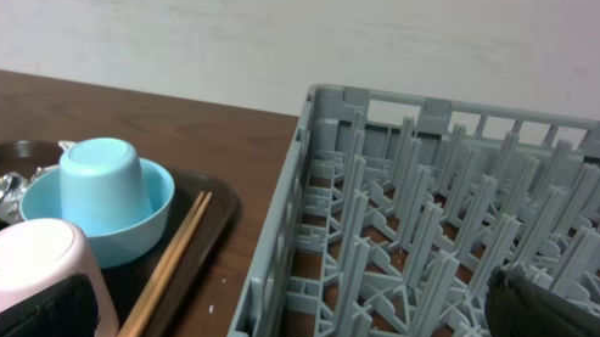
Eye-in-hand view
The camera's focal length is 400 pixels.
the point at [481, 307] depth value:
30.9 cm.
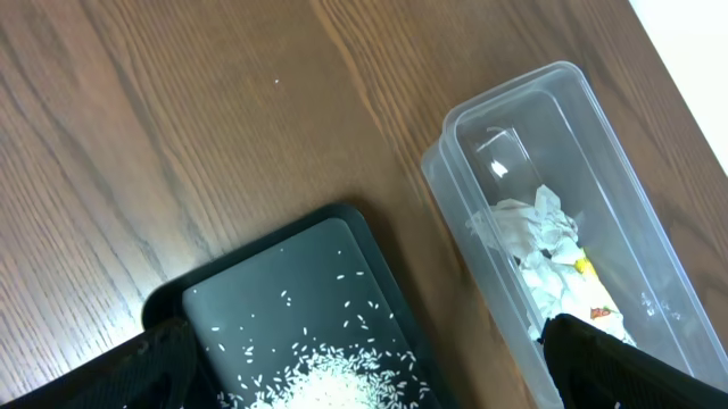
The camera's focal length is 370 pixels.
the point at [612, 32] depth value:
43.0 cm.
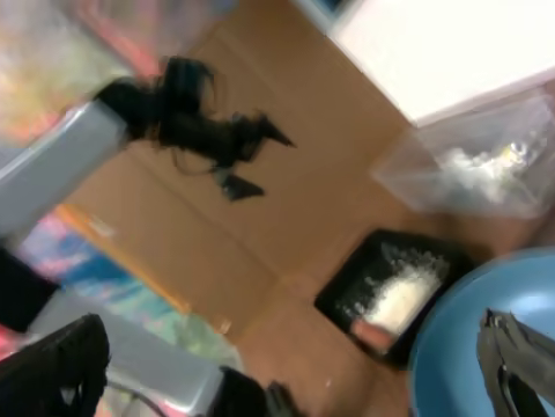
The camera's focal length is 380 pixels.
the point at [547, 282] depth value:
35.4 cm.
